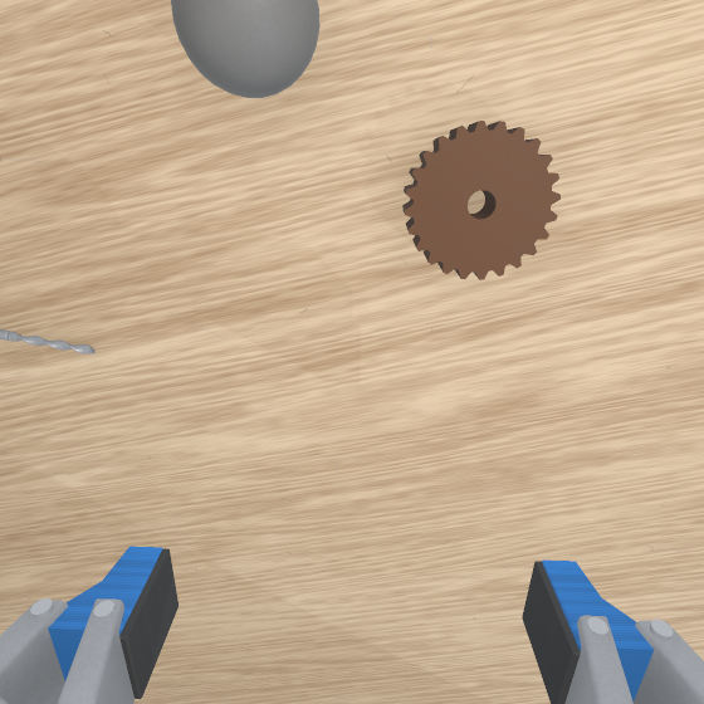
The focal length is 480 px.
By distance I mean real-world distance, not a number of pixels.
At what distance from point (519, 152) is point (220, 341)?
4.96 inches

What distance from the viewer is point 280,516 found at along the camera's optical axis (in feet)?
0.732

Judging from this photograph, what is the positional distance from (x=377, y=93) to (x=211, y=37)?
0.057 metres

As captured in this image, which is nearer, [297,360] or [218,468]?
[297,360]

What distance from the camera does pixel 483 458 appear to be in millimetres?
206

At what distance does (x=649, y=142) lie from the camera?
0.159 m

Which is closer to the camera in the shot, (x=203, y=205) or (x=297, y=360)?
(x=203, y=205)

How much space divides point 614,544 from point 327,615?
0.141 meters

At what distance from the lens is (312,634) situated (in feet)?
0.822

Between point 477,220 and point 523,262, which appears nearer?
point 477,220

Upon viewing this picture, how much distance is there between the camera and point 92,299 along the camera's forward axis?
0.189 m

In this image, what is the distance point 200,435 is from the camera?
0.687 feet

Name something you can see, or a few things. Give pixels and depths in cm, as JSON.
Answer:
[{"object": "ball", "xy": [248, 42], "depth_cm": 12.2}, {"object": "gear", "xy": [502, 209], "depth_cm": 15.3}]

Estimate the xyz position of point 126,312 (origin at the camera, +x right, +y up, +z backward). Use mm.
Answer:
(-89, 16, -190)

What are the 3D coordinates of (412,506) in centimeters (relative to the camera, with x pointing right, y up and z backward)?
(2.7, -6.9, -21.7)

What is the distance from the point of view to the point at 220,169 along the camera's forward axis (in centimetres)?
16.9

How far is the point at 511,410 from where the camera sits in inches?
7.76

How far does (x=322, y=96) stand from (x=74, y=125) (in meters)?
0.086
